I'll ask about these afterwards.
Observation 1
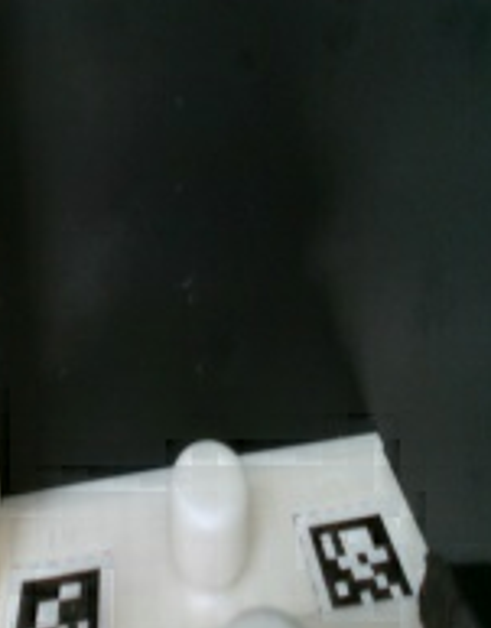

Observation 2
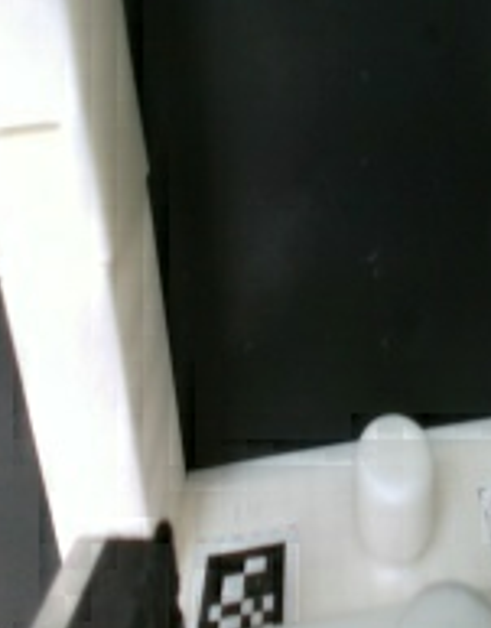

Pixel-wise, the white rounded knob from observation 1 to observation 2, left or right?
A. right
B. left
A. right
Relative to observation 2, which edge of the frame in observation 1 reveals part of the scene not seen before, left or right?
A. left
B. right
B. right
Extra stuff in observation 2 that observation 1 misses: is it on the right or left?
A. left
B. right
A. left
